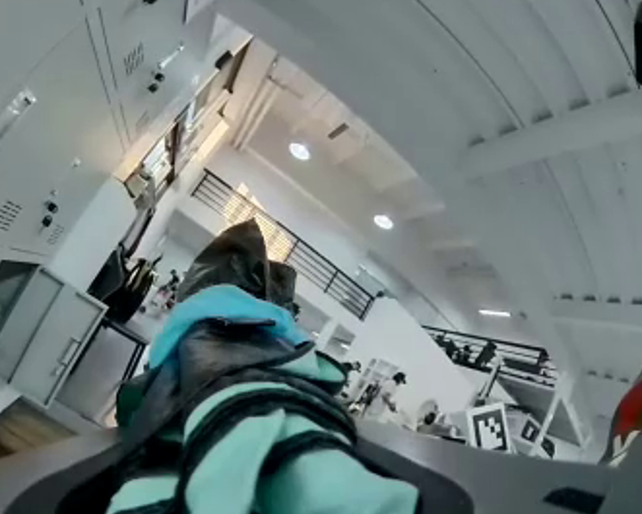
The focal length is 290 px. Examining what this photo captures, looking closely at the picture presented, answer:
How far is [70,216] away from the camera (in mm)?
651

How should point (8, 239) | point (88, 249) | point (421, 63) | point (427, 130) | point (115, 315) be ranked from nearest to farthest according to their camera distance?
point (8, 239)
point (88, 249)
point (115, 315)
point (421, 63)
point (427, 130)

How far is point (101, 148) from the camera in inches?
24.46

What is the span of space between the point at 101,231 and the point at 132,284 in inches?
27.20

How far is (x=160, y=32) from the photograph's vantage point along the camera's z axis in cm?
53.5

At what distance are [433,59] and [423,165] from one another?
0.69m

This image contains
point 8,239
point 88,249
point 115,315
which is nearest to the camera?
point 8,239

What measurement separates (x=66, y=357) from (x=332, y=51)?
206.1cm

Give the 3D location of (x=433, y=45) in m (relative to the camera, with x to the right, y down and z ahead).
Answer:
(0.699, -1.182, 1.540)

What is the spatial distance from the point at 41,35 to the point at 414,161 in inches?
81.67

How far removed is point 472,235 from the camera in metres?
2.30

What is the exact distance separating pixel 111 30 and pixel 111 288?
1.37 m

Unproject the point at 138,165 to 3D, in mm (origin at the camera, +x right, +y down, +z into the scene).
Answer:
(-832, -459, 1181)

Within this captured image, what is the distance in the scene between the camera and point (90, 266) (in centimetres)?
94.3

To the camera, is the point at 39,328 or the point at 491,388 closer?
the point at 39,328

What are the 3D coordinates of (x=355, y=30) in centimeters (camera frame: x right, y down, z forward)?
(29.1, -137.8, 163.8)

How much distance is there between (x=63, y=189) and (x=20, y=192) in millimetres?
171

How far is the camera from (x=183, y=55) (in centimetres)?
73.7

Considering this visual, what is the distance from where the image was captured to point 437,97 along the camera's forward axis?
1.83 meters

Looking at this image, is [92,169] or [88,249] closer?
[92,169]

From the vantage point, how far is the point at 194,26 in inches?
26.65

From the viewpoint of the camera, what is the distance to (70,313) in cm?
66.3

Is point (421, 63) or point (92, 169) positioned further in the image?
point (421, 63)
